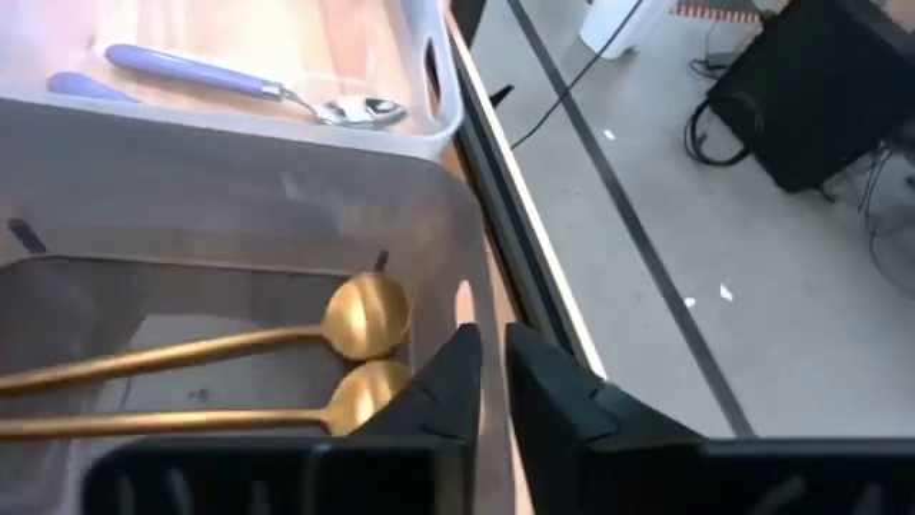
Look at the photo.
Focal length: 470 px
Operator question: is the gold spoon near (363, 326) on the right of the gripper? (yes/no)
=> no
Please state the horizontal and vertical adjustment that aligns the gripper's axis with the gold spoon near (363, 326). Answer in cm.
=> Shift 4.9 cm left and 4.3 cm down.
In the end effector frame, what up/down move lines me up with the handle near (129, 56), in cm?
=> Jog 7.2 cm up.
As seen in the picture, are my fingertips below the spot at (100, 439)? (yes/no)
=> No.
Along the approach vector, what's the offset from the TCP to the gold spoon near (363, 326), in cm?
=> 8.2 cm in the pointing direction.
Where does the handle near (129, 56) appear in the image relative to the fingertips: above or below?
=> The handle near (129, 56) appears above the fingertips in the image.
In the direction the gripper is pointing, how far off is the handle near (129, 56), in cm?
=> Around 19.1 cm to go.
